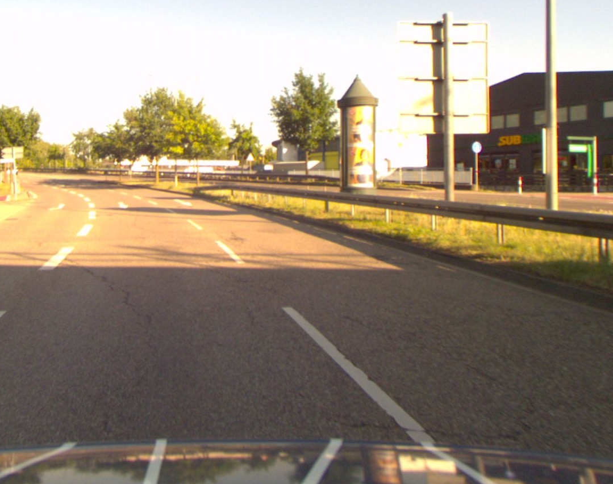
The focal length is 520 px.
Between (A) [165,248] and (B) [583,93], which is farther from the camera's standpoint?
(B) [583,93]

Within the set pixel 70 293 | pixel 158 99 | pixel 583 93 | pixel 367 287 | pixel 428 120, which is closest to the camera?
pixel 70 293

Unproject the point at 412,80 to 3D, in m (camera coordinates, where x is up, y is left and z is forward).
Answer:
(4.36, -2.63, 14.83)

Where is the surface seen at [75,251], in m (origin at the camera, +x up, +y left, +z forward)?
(-0.29, 5.20, 10.88)

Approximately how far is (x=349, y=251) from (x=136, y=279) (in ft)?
15.1

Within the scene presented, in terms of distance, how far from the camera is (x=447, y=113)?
1494 centimetres

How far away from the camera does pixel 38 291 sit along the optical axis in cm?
703

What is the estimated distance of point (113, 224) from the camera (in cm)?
1676

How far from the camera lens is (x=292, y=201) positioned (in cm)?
2021

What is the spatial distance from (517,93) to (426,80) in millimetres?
31315

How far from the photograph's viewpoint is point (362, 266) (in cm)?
944

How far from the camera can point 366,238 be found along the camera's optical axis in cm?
1218

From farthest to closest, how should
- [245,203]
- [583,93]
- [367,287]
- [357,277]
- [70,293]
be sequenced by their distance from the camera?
[583,93], [245,203], [357,277], [367,287], [70,293]

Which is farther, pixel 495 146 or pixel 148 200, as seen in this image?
pixel 495 146

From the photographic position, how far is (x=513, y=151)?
1738 inches

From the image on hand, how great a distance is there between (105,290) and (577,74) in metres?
40.0

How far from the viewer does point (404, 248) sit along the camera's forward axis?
10633mm

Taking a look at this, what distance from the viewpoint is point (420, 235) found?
11691mm

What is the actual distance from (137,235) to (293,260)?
598 cm

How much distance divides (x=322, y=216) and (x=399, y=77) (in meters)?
4.75

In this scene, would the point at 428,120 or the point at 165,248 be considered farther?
the point at 428,120

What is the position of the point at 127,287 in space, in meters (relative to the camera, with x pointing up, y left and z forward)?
(-0.72, 2.71, 7.48)

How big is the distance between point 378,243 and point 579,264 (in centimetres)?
357
